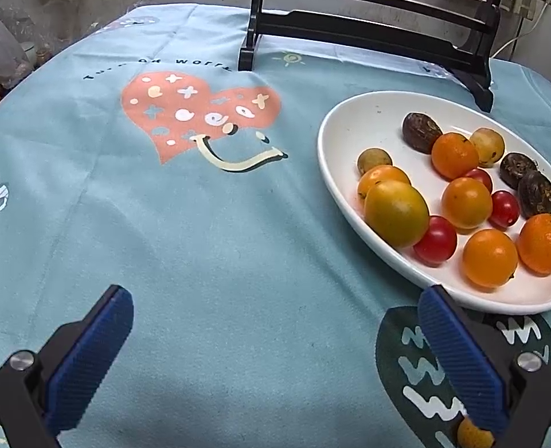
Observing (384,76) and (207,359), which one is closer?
(207,359)

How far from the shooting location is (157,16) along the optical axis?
50.5 centimetres

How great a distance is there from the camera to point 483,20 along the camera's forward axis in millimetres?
394

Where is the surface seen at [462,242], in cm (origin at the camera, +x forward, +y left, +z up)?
(23.4, -13.8, -1.6)

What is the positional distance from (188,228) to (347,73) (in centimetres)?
30.4

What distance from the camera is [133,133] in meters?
0.272

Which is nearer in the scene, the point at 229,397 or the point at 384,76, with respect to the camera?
the point at 229,397

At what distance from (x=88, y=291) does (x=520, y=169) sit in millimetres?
368

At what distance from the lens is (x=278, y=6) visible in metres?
0.920

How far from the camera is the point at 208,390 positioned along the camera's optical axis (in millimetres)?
158

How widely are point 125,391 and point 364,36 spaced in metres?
0.485

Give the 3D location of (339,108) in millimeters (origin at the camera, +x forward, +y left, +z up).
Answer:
(288, -56, 99)

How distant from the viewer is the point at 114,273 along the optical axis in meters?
0.191

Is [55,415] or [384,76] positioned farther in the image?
[384,76]

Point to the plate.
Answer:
(331, 144)

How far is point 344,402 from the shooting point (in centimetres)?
16.1

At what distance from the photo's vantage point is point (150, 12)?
523mm

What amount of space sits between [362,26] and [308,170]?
0.290 metres
